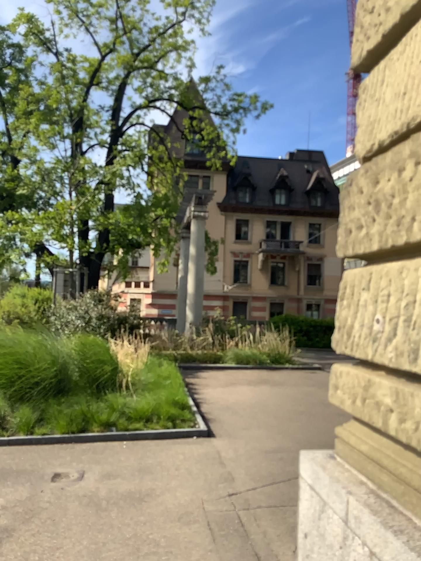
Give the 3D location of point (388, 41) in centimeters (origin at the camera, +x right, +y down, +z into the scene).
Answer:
(82, -107, 213)

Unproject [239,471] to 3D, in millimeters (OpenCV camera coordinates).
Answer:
(260, 1740, 4109)

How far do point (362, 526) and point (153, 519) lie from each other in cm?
191

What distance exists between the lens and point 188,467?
4277 mm

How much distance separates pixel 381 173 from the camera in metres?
2.04

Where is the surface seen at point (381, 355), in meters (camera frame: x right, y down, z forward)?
(0.74, 0.35, 2.00)

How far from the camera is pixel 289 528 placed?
310 centimetres

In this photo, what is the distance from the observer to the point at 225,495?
3646mm

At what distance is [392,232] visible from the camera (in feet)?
6.61

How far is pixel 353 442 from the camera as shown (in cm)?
221

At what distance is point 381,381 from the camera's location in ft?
6.50

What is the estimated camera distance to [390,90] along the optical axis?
210 centimetres

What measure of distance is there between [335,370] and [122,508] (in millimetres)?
2120

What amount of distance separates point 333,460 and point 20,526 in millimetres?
2219

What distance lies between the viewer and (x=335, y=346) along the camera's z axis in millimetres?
2389
